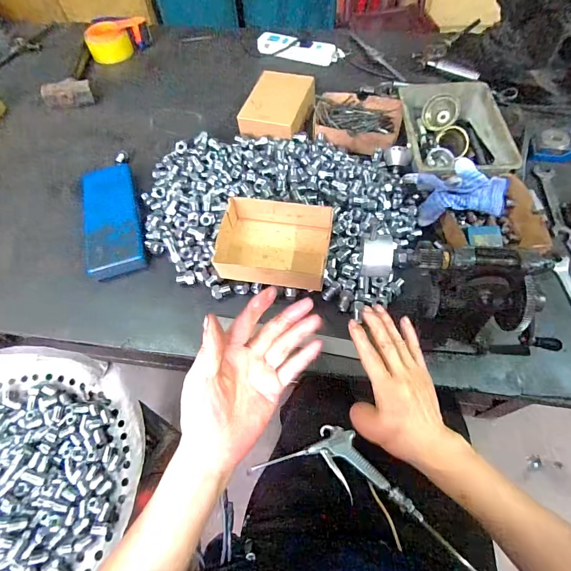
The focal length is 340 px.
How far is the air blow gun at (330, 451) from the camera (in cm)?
52.9
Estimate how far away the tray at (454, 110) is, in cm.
65.1
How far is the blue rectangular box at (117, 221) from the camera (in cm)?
60.5
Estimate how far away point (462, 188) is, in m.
0.522
